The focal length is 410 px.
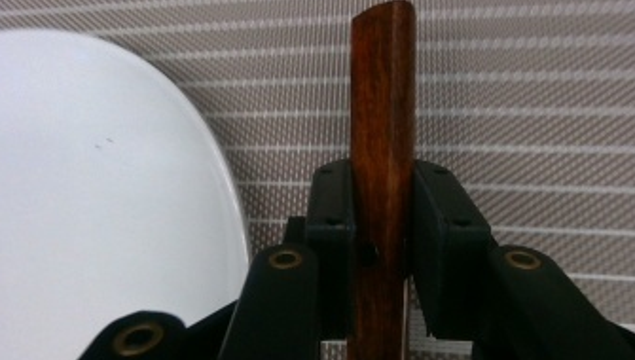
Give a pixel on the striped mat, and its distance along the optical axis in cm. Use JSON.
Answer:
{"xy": [563, 65], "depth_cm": 13.1}

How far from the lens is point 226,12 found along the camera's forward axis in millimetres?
164

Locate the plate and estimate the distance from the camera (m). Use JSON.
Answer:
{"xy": [61, 198], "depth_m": 0.150}

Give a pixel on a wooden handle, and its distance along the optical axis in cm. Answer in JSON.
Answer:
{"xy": [380, 101], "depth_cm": 9.1}

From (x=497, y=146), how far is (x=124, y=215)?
0.126 meters

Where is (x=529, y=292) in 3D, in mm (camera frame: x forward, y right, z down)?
(61, 32, 17)

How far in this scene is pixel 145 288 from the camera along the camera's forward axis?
134 millimetres

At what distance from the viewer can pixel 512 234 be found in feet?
0.393

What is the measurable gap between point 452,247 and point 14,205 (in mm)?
156

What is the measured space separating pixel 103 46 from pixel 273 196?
3.17 inches

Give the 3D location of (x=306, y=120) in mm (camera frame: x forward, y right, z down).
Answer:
(144, -4, -21)

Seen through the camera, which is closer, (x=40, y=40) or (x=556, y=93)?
(x=556, y=93)

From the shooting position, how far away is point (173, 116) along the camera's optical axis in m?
0.137

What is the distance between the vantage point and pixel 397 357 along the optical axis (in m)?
0.088

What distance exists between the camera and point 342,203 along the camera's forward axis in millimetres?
82

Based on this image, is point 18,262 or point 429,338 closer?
point 429,338

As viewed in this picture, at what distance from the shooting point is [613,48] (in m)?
0.129

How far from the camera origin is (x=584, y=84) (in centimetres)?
12.7

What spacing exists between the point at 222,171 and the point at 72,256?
0.214ft

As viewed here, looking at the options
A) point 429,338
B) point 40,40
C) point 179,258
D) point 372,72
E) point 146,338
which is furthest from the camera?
point 40,40
